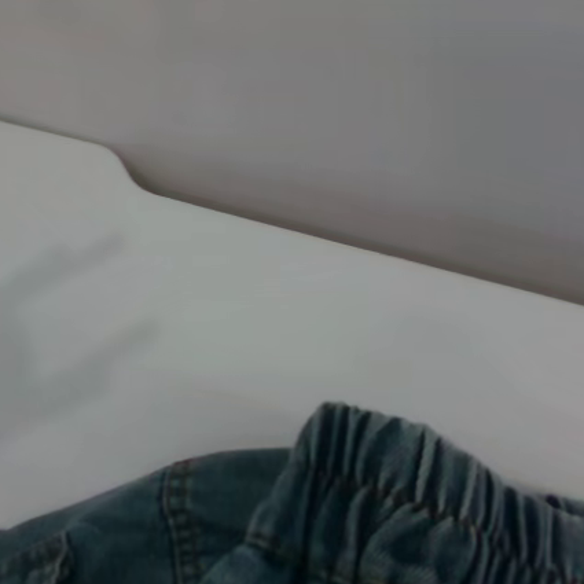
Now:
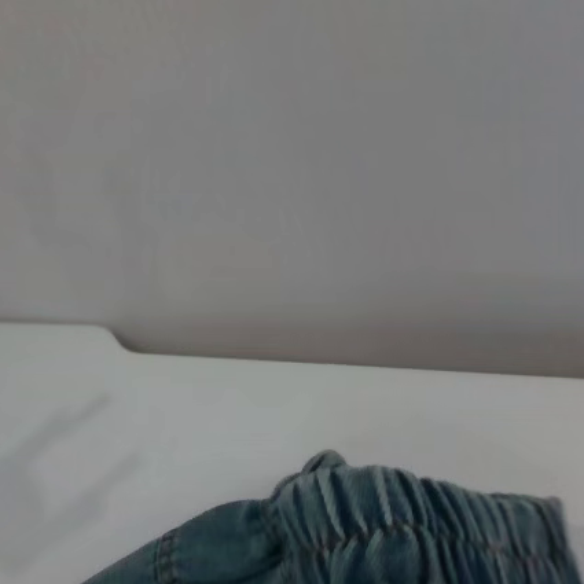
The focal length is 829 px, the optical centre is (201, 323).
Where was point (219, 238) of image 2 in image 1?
[293, 77]
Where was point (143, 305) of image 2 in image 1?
[169, 137]
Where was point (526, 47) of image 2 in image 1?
out of view
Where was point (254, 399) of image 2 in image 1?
[297, 285]
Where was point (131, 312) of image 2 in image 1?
[151, 141]
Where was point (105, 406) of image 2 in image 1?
[108, 255]
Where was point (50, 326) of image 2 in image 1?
[45, 134]
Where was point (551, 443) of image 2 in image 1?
out of view
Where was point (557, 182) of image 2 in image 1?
out of view
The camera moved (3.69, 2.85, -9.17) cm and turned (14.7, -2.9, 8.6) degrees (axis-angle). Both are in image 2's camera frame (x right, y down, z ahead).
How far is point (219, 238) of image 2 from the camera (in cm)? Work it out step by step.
Same point in image 1: (293, 77)
Lens distortion: small
Corrected for the turn = (293, 77) rotated by (-14.7, 2.9, -8.6) degrees = (310, 282)
Shift in x = 310 − 219 = 91 px
Pixels from centre = 310 − 201 = 109 px
Depth = (focal length × move right − pixels from centre × move ahead) / shift = (829 × 3.69 − 109 × (-9.17)) / 91 = (3059.01 − (-999.53)) / 91 = 4058.54 / 91 = 44.6 cm
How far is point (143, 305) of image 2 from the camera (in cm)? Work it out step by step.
Same point in image 1: (169, 137)
Lens distortion: small
Corrected for the turn = (169, 137) rotated by (-14.7, 2.9, -8.6) degrees = (200, 356)
Shift in x = 200 − 143 = 57 px
Pixels from centre = 200 − 201 = -1 px
Depth = (focal length × move right − pixels from centre × move ahead) / shift = (829 × 3.69 − (-1) × (-9.17)) / 57 = (3059.01 − 9.17) / 57 = 3049.84 / 57 = 53.5 cm
